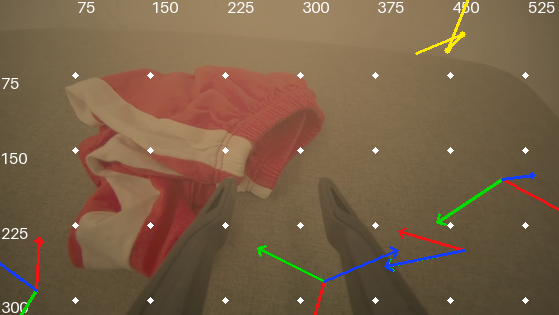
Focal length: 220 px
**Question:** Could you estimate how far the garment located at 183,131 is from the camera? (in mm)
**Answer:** 133

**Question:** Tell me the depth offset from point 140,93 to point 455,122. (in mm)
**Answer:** 59

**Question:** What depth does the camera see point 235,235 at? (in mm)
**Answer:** 149

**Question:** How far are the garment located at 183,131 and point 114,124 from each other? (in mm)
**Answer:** 52

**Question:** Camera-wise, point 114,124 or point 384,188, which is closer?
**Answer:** point 114,124

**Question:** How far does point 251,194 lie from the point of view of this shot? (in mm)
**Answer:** 167

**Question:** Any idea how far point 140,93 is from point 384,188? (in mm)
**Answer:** 207

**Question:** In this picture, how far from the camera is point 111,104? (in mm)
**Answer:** 154

